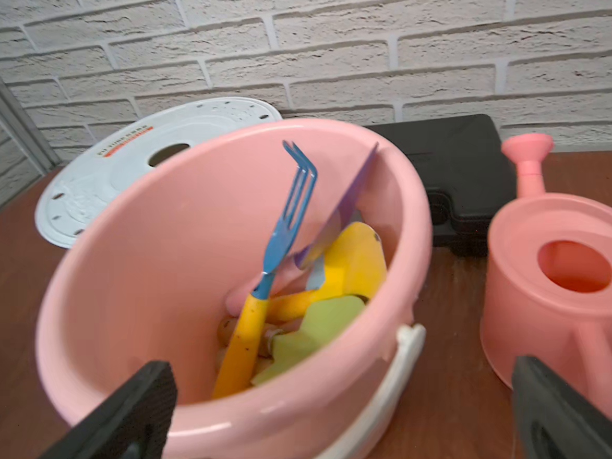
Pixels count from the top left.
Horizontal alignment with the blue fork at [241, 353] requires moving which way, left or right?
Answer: Left
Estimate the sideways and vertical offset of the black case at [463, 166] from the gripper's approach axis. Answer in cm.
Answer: Right by 13.0 cm; down by 7.4 cm
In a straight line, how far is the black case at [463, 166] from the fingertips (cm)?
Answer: Roughly 32.9 cm
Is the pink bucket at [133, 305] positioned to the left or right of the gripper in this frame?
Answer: Left
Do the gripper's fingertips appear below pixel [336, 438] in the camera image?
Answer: No
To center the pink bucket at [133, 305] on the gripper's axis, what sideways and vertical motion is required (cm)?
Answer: Left by 14.1 cm; down by 8.7 cm
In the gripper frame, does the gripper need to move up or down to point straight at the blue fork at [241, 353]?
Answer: Down
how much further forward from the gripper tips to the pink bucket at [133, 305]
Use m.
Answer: Roughly 0.110 m
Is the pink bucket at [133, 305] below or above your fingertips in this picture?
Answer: Above
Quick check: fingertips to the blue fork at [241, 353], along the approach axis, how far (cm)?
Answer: Roughly 11.0 cm
